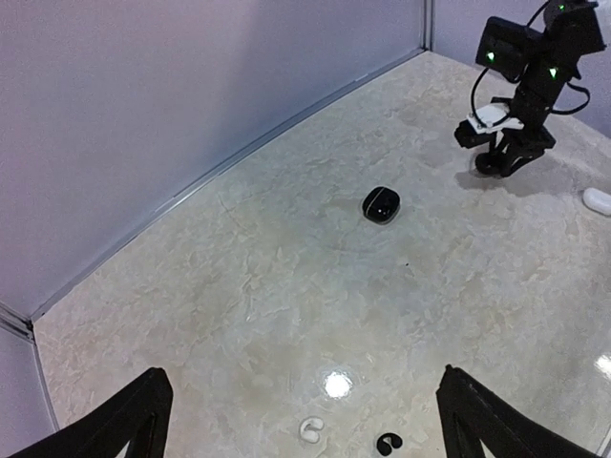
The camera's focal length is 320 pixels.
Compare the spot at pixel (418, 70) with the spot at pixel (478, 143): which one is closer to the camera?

spot at pixel (478, 143)

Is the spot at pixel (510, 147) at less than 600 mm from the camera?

Yep.

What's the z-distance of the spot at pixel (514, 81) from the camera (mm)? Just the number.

345

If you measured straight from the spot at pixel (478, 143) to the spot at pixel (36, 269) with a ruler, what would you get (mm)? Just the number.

736

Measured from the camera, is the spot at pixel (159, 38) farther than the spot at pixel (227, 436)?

Yep.

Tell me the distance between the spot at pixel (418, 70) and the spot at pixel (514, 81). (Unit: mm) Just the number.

385

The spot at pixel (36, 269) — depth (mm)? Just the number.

438

